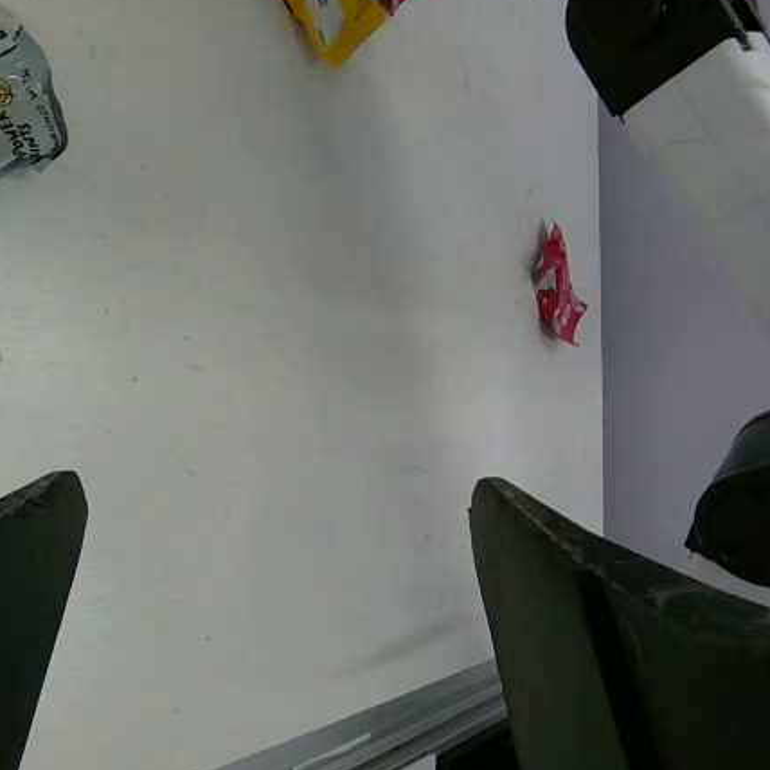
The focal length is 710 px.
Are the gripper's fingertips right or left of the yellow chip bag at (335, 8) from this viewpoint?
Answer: Left
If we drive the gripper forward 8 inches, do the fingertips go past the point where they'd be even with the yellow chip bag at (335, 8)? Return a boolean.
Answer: False
